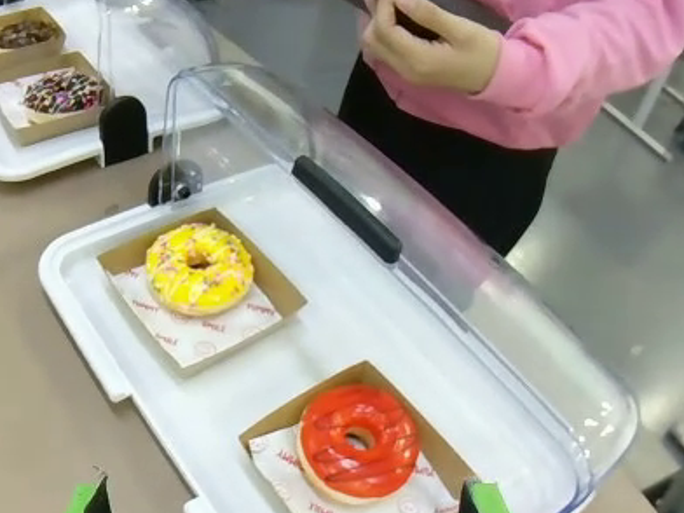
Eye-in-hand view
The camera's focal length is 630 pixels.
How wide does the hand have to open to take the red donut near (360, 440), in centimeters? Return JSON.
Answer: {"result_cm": 9.2}
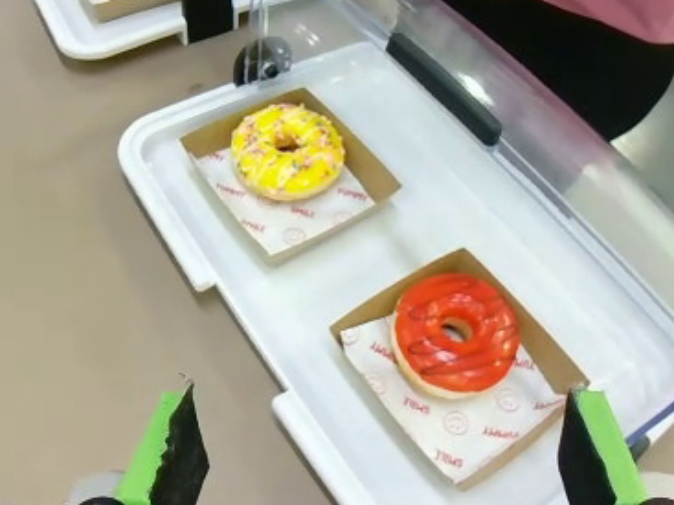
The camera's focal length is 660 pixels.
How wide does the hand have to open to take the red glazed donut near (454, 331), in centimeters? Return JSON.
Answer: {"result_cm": 9.0}
